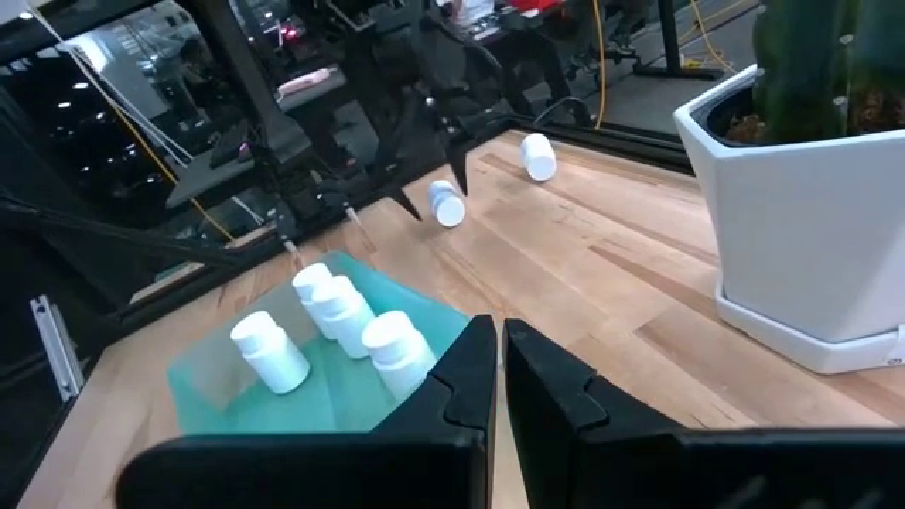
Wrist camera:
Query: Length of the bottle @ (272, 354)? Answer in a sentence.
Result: End to end, the bottle @ (272, 354) spans about 0.077 meters.
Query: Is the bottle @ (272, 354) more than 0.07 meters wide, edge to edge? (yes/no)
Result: no
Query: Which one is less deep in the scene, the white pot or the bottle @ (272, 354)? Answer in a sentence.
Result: Of the white pot and the bottle @ (272, 354), the lower depth value goes to the white pot.
